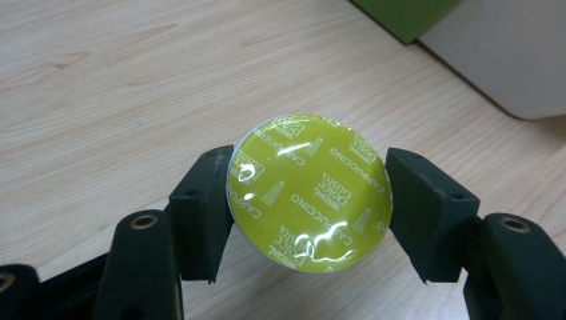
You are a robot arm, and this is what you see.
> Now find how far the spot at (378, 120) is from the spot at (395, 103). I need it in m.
0.022
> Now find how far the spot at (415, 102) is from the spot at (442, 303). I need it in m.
0.130
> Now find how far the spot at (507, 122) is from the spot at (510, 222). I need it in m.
0.173
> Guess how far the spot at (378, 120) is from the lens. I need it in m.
0.194
